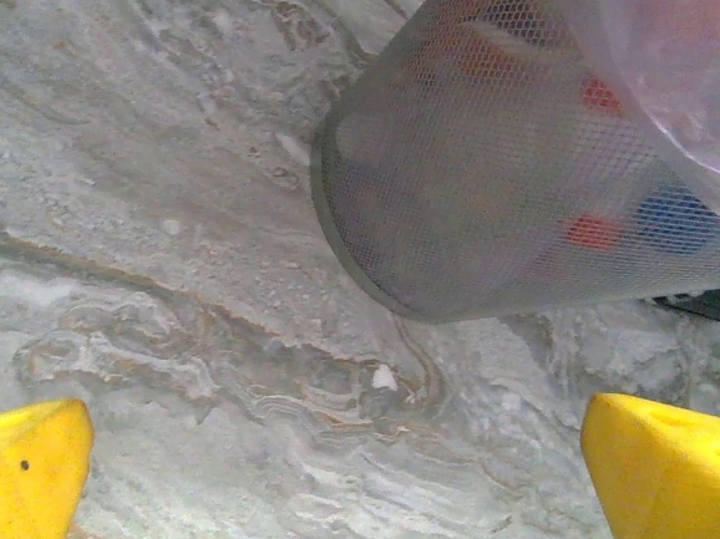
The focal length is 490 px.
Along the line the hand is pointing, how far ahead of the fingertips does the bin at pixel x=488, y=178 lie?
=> about 175 mm
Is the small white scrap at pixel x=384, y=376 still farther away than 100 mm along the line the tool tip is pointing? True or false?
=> true
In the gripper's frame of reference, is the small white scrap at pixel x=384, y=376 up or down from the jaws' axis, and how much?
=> 165 mm down
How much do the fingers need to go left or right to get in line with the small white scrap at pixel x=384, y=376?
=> 37 mm to the right
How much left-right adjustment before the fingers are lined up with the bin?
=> 80 mm to the right
